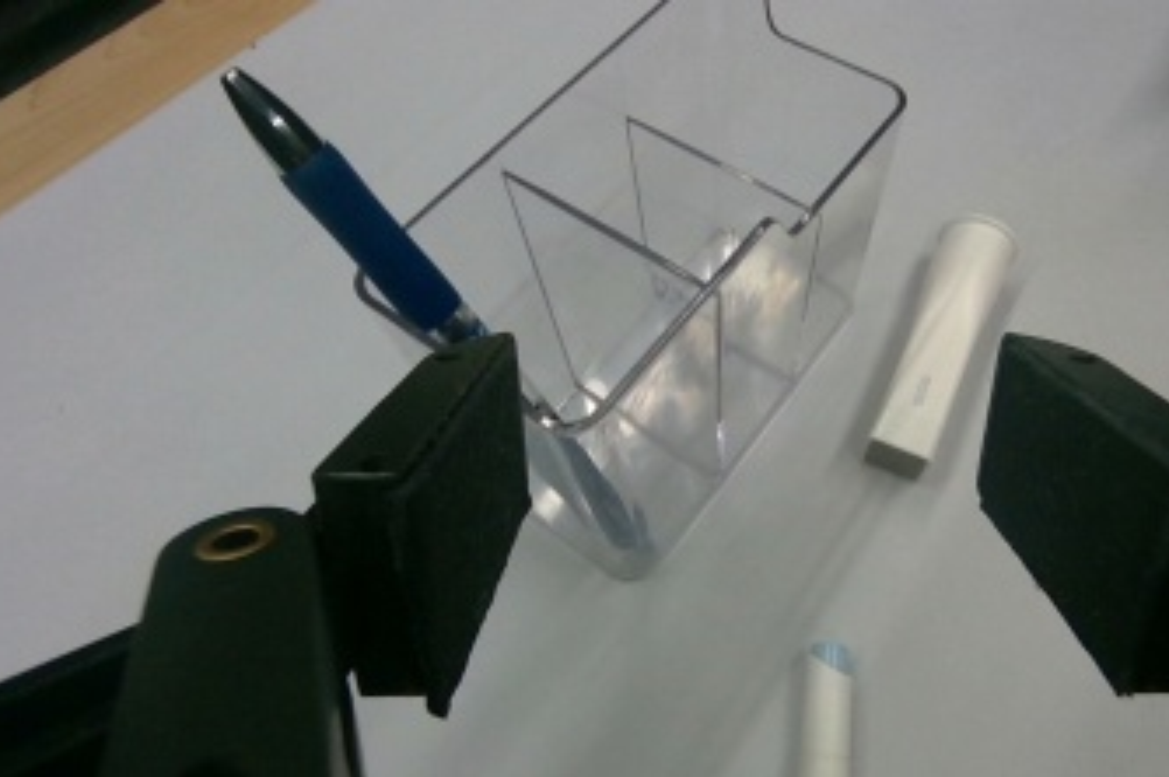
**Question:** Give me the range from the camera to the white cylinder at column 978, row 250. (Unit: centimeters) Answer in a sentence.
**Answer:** In camera coordinates, the white cylinder at column 978, row 250 has a depth of 24.3 centimeters.

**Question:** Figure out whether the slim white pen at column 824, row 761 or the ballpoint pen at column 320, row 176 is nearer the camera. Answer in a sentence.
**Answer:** Of the ballpoint pen at column 320, row 176 and the slim white pen at column 824, row 761, the camera is closer to the ballpoint pen.

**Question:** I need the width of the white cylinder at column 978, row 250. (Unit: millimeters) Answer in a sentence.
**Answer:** The real width of the white cylinder at column 978, row 250 is roughly 19 millimeters.

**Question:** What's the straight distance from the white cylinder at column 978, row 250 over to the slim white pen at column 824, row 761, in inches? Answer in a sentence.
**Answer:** In the real scene, the white cylinder at column 978, row 250 and the slim white pen at column 824, row 761 are separated by 6.3 inches, point to point.

